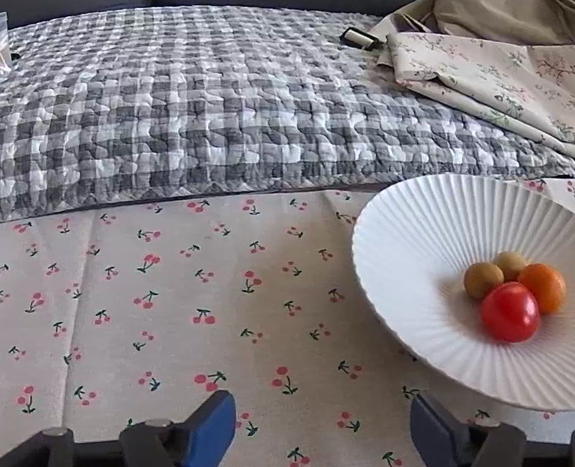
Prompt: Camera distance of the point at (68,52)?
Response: 536 millimeters

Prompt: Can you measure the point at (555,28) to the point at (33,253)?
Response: 751 millimeters

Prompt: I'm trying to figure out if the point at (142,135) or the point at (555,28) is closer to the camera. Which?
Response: The point at (142,135)

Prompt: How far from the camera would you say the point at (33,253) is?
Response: 333 millimeters

